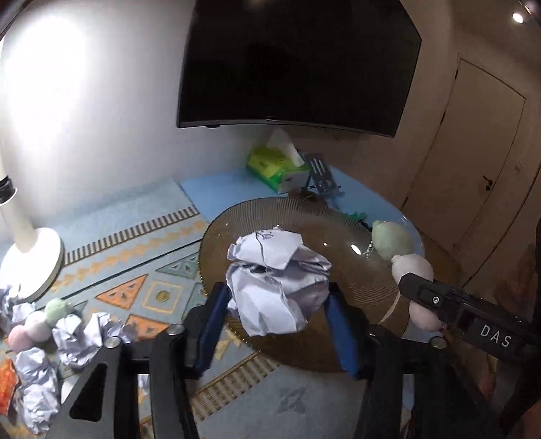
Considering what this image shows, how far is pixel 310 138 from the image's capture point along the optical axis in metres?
0.643

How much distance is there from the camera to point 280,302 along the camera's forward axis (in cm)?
8.3

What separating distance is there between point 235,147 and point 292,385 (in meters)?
0.476

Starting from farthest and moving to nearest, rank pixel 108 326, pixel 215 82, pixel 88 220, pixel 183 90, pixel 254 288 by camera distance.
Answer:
pixel 88 220 → pixel 215 82 → pixel 183 90 → pixel 108 326 → pixel 254 288

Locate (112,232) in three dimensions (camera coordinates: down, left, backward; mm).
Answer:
(18, 258, -296)

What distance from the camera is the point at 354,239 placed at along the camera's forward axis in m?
0.327

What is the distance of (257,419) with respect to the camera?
14.9cm

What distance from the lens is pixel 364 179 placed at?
1126 millimetres

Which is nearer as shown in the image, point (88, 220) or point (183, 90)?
point (183, 90)

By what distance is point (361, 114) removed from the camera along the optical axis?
0.570 m

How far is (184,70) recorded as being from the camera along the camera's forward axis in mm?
234

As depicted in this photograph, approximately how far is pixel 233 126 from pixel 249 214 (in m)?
0.259

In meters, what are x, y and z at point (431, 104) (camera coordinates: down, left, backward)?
(-0.908, -1.226, -1.203)

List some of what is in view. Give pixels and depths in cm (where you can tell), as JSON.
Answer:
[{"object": "crumpled white paper ball", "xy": [276, 277], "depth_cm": 9.0}, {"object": "green tissue box", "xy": [273, 166], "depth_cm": 48.8}, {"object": "orange packet", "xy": [2, 383]}, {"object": "brown ribbed glass plate", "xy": [368, 277]}, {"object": "skewer", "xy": [403, 255]}]

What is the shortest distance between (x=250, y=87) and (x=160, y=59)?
0.168 m

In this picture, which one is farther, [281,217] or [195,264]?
[281,217]

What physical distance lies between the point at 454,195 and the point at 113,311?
266.9cm

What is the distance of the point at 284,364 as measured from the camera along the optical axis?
14.1cm
